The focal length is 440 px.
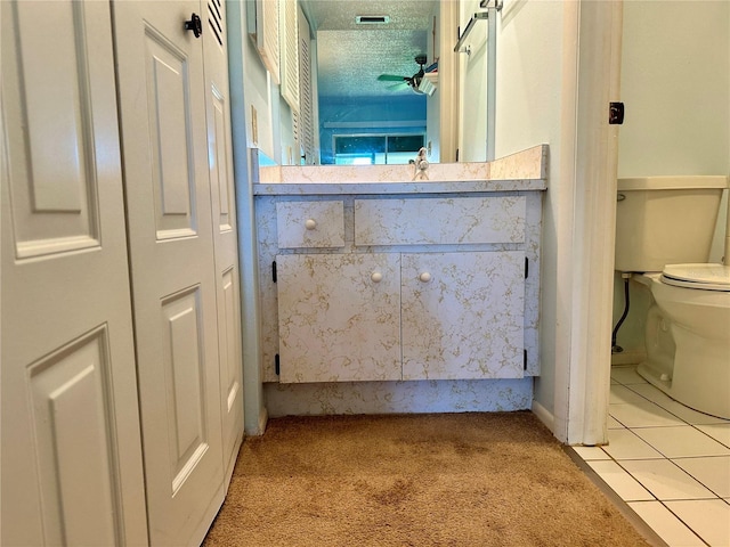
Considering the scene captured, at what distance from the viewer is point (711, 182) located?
1.82 metres

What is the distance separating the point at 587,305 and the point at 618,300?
3.07 ft

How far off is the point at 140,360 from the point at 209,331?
1.02 ft

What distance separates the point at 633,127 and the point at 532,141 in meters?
0.74

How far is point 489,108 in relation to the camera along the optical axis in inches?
76.5

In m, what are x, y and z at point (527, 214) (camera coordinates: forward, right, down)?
(1.51, 0.55, -0.20)

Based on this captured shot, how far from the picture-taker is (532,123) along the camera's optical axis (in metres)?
1.58

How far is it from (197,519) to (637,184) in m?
1.94

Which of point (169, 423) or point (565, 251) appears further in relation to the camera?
point (565, 251)

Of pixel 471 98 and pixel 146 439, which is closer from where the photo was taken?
pixel 146 439

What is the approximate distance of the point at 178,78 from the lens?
839mm

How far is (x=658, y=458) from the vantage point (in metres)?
1.29

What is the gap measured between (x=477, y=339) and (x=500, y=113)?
0.98 m

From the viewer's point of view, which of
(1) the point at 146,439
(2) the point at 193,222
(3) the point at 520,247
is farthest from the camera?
(3) the point at 520,247

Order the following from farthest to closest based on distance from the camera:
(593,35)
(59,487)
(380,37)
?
(380,37) → (593,35) → (59,487)

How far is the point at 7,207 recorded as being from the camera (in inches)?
15.8

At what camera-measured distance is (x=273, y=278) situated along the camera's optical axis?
1509 mm

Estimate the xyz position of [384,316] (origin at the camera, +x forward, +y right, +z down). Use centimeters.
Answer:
(152, 7, 15)

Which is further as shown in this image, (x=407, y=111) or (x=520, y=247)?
(x=407, y=111)

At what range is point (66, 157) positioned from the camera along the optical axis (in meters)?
0.49

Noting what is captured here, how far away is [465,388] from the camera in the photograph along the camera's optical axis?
1.64 metres

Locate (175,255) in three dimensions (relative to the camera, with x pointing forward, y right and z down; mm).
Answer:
(800, -343, -32)

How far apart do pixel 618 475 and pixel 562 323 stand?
0.44 metres
